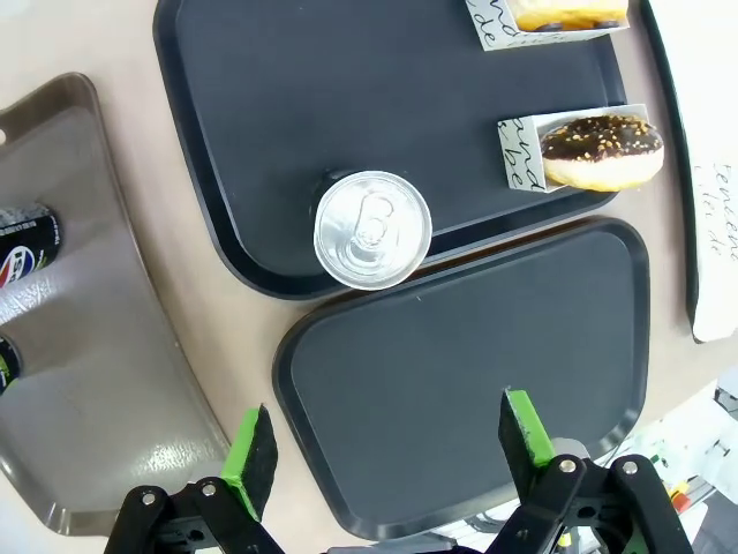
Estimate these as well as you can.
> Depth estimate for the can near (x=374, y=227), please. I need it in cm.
It's about 17.5 cm away.
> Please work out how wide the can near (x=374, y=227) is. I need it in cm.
Something like 5.1 cm.
